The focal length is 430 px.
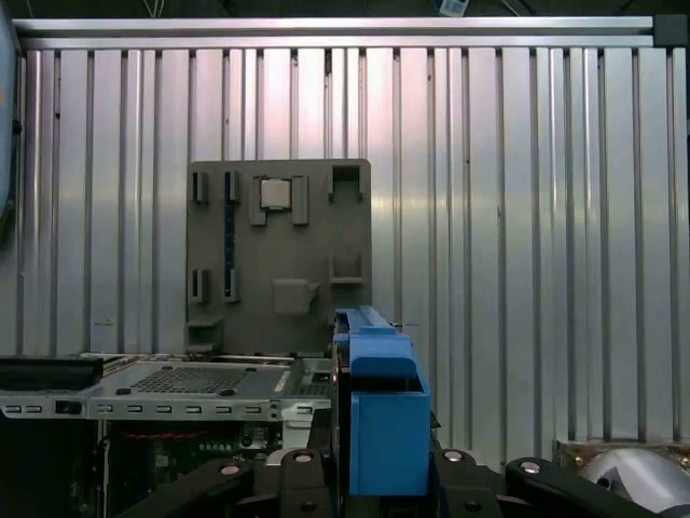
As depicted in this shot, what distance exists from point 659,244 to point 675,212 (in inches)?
1.68

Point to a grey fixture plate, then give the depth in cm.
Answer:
[280, 259], 48.4 cm

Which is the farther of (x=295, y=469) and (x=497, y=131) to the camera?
(x=497, y=131)

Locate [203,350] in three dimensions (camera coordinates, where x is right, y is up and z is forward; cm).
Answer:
(-14.7, -9.1, 44.9)

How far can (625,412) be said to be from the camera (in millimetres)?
485

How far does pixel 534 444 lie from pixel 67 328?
0.553 metres

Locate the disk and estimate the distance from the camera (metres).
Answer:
[381,416], 0.112 metres

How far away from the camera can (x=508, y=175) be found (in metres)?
0.494

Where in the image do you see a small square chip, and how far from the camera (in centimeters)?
(276, 193), 47.8 centimeters

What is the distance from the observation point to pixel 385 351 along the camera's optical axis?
120 millimetres

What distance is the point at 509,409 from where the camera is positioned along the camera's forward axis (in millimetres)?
486

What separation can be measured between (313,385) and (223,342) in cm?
12.9

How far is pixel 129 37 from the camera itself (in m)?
0.501

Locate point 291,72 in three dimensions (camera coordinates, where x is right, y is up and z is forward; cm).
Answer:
(-6.0, 22.5, 50.1)

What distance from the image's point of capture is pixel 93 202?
1.623ft

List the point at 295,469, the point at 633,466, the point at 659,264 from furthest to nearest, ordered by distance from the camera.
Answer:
the point at 659,264, the point at 633,466, the point at 295,469

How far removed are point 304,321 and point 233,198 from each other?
157 millimetres

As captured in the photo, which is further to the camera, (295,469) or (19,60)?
(19,60)

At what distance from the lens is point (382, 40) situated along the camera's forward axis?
0.499 m

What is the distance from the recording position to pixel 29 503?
0.460 meters
